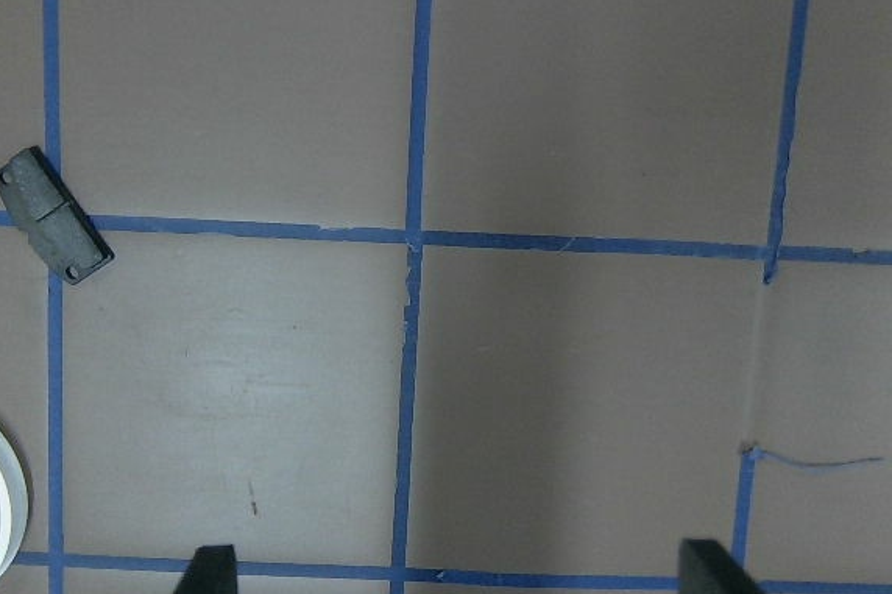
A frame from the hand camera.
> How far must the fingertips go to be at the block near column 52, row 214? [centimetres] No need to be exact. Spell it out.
forty-one centimetres
